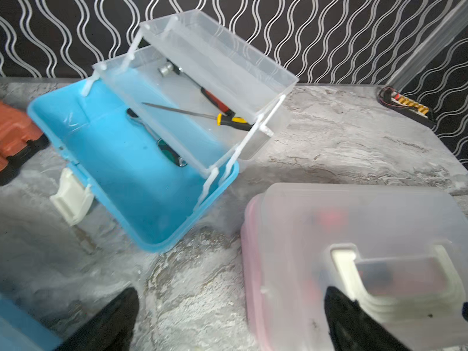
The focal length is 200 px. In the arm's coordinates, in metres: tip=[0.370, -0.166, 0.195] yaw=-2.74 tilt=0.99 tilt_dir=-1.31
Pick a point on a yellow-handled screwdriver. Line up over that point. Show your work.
Yellow-handled screwdriver: pixel (235, 122)
Spot straight below the gripper: (202, 281)
Offset right in the image ≈ 0.032 m
Offset up in the image ≈ 0.205 m
Image right, in the arm's axes = (cos(yaw), sin(yaw)) = (cos(-2.74), sin(-2.74)) = (-0.920, -0.391)
Image up, in the arm's axes = (-sin(yaw), cos(yaw)) = (0.391, -0.920)
Move = offset right × image right + offset up × image up = 0.032 × (-0.920, -0.391) + 0.205 × (0.391, -0.920) = (0.051, -0.201) m
Goal = tip + move = (0.370, -0.166) + (0.051, -0.201) = (0.421, -0.367) m
Length of the move = √(0.051² + (-0.201)²) = 0.207 m
Lined up to begin with (within 0.02 m)? 0.207 ≥ 0.02, so no
